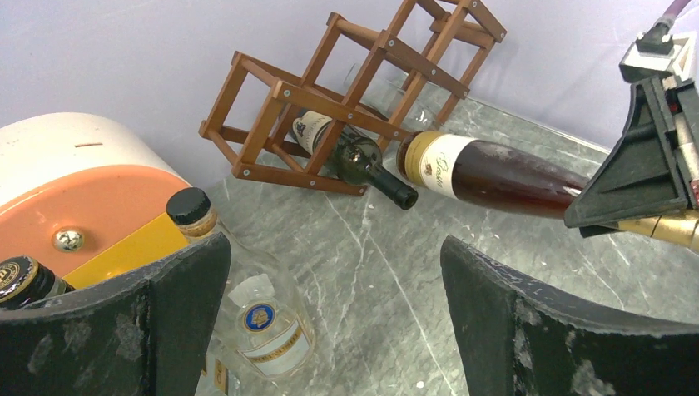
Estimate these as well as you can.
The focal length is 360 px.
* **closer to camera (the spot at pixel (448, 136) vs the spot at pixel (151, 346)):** The spot at pixel (151, 346).
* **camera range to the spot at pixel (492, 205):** 383 millimeters.
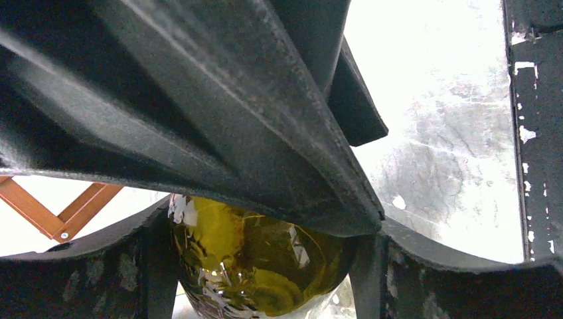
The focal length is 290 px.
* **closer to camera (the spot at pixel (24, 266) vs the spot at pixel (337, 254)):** The spot at pixel (24, 266).
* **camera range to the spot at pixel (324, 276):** 91 millimeters.
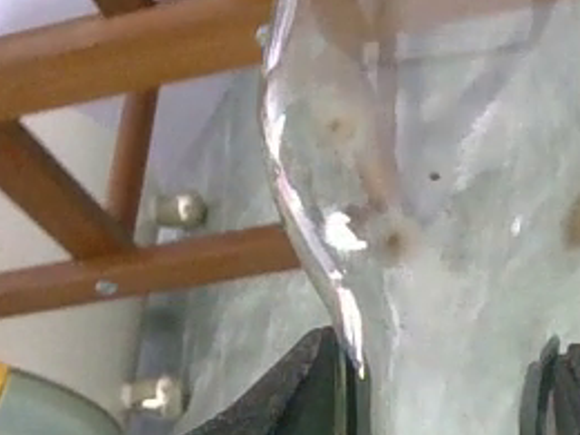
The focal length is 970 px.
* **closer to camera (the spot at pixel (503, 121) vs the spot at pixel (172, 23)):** The spot at pixel (503, 121).
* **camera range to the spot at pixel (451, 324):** 127 millimeters.
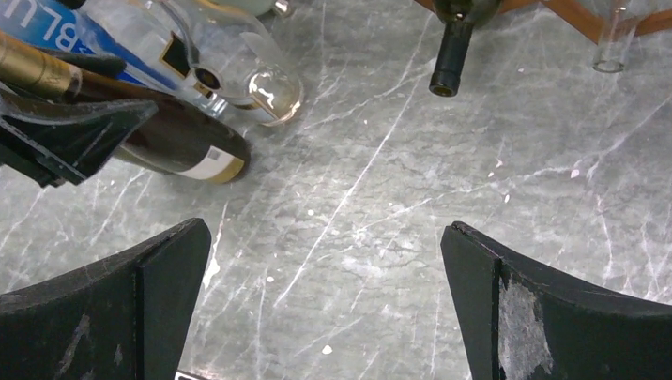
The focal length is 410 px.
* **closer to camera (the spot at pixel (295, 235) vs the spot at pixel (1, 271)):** The spot at pixel (295, 235).
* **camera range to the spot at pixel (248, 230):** 519 millimeters.
